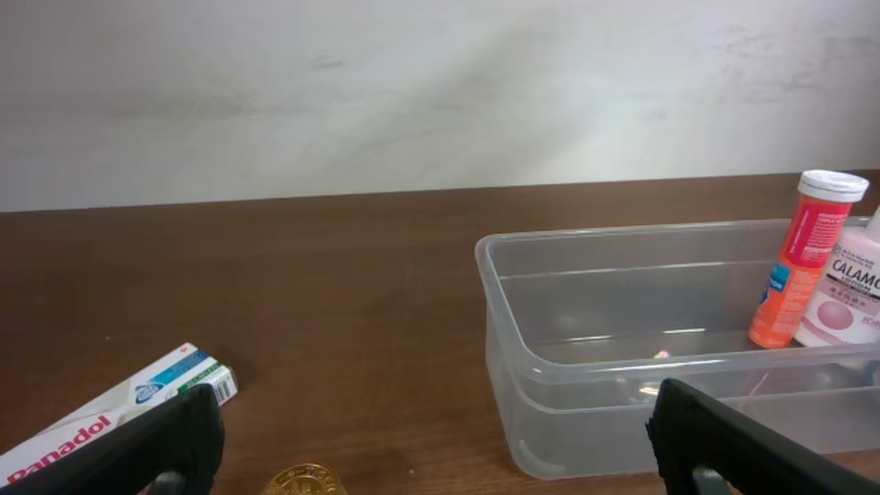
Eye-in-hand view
Operator: Exercise: find the lateral displacement from the fingertips to the container at pixel 612,297.
Robot: 13.1 centimetres to the right
Operator: Estimate how far the white ribbed cap at pixel 832,186 sits to the left or right of the gripper tips.
Robot: 26.0 centimetres to the right
Operator: does the gripper need to shift left to line up with the box at pixel 187,369
Robot: yes
Operator: How far forward along the gripper's pointing direction does the container at pixel 612,297 sit relative to the gripper's fingertips?
Robot: 21.9 centimetres
